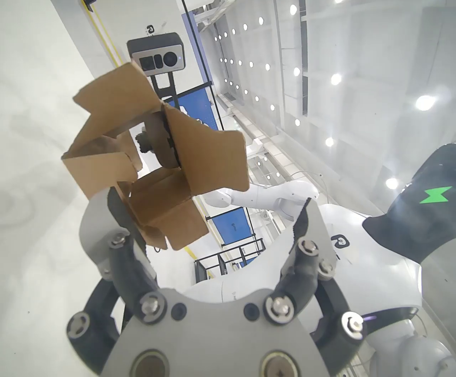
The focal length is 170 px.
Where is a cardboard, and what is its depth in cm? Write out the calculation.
Location: (102, 157)
Edge pixels: (75, 96), (201, 193)
Apparent size = sqrt((201 - 75)^2 + (193 - 96)^2) = 159 px
Actual size ≈ 9.8 cm
Depth = focal length * actual size / apparent size = 170 * 9.8 / 159 = 10.5 cm
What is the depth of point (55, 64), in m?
0.350
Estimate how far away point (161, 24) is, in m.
2.123
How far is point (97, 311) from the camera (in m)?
0.067
